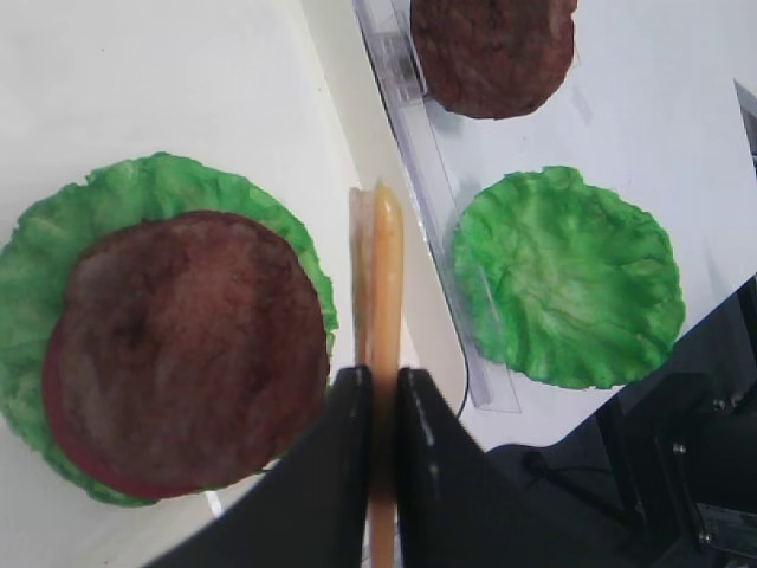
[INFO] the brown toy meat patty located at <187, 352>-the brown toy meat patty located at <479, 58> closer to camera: The brown toy meat patty located at <187, 352>.
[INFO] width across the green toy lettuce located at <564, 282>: 99 mm.
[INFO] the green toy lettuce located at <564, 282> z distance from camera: 288 mm.
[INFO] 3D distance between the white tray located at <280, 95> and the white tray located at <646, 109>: 324 mm.
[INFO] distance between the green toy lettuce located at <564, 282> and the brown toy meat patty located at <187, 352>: 185 mm.
